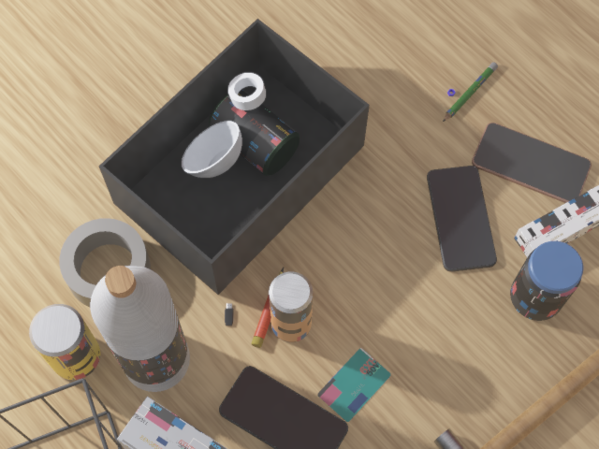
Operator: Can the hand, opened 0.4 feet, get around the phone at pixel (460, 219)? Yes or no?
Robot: yes
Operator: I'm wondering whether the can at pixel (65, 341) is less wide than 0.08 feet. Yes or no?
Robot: no
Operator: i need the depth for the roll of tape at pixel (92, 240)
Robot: about 4.6 feet
